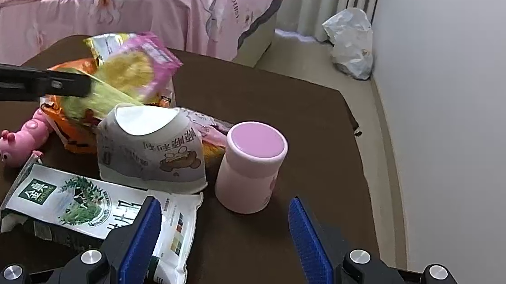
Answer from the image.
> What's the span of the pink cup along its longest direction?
8.1cm.
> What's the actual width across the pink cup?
4.6cm.
